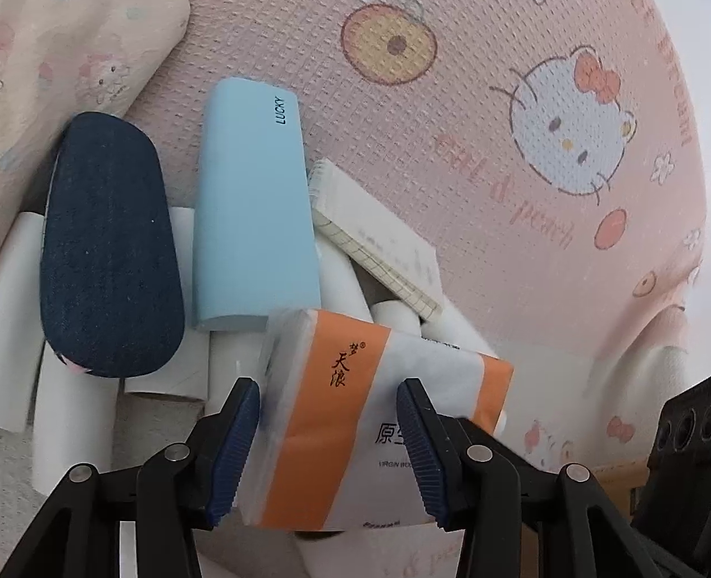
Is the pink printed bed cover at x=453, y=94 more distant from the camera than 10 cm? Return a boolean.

true

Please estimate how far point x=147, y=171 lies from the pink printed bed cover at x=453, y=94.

21.4 cm

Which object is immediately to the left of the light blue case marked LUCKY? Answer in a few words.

the dark navy rounded case

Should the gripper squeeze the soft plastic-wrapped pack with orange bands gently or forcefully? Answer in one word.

Gently

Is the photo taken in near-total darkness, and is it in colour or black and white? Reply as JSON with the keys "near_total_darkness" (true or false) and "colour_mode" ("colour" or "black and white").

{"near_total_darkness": false, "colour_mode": "colour"}

